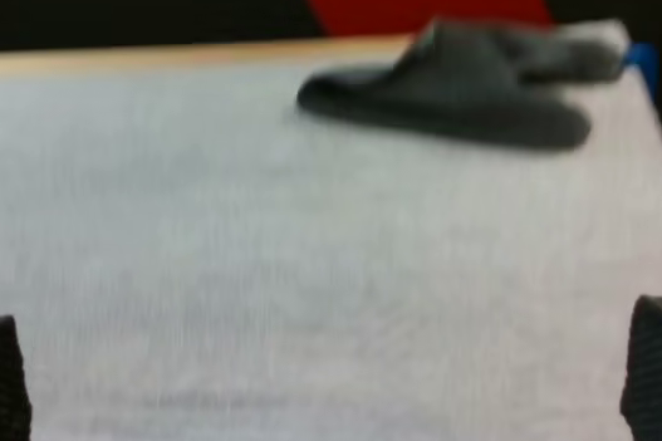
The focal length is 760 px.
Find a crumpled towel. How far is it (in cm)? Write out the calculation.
Location: (461, 91)
Opposite edges: (455, 139), (468, 21)
Size in pixels = √((468 − 455)² + (139 − 21)²) = 119 px
Actual size ≈ 9.5 cm
Depth = focal length × actual size / size in pixels = 760 × 9.5 / 119 = 60.7 cm
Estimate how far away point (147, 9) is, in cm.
116.6
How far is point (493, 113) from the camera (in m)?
0.589
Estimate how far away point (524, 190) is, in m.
0.553
